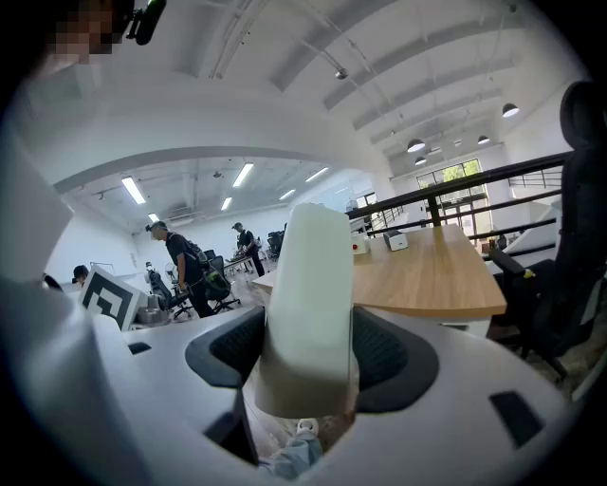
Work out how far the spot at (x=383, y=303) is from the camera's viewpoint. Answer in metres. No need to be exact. 0.33m from the camera.
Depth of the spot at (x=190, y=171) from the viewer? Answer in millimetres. About 3041mm from the camera.
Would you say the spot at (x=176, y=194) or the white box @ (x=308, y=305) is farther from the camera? The spot at (x=176, y=194) is further.
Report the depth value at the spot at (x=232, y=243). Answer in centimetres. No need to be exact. Somewhere near 526cm.
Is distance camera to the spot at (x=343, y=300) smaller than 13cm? Yes.
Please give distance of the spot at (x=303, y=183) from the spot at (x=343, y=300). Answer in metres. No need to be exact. About 6.06m, straight-line.
